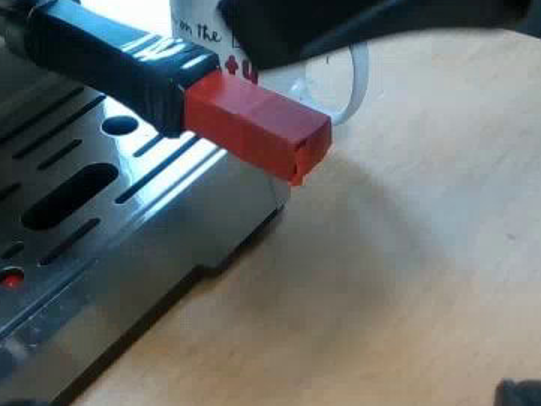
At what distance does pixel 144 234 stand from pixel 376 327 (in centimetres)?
11.9

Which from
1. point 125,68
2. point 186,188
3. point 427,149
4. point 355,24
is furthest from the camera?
point 427,149

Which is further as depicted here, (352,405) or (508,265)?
(508,265)

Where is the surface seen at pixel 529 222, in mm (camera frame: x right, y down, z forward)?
(138, 11, 491)

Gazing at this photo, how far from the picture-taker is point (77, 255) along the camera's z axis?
38.1cm

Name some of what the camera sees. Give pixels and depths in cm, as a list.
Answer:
- wooden table (435, 324): 43.0 cm
- dark handle (105, 47): 31.1 cm

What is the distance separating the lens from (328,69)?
61.3 centimetres

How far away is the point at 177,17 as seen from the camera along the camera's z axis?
517 mm

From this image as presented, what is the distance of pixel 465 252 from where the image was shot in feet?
1.55

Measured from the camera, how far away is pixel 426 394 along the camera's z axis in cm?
39.7

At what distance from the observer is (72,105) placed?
0.47 metres

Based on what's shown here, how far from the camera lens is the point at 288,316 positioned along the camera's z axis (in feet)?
1.42

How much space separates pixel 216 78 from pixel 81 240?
0.12 m

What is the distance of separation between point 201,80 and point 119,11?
401 millimetres

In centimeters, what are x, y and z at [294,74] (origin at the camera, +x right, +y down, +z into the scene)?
(1.4, -7.4, 53.2)

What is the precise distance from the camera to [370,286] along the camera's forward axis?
45.0cm

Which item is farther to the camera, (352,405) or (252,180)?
(252,180)

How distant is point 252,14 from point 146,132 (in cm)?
23.7
